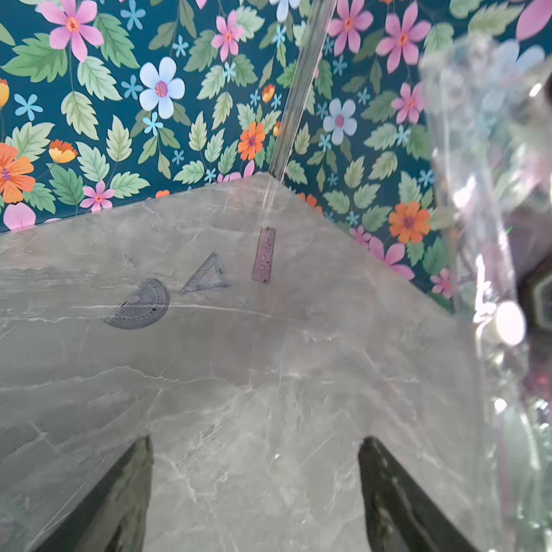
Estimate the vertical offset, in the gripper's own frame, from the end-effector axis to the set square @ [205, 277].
Down 5.5 inches.
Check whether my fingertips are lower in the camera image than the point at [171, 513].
Nope.
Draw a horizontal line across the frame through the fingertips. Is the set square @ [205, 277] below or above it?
Above.
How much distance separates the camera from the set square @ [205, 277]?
Approx. 19.9 inches.
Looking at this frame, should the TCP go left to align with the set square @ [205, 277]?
Yep.
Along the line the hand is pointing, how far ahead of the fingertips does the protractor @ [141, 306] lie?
Approx. 12.2 inches.
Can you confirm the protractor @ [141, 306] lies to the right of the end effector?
Nope.
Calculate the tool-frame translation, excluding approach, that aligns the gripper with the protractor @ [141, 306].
Left 6.7 inches, down 5.6 inches.
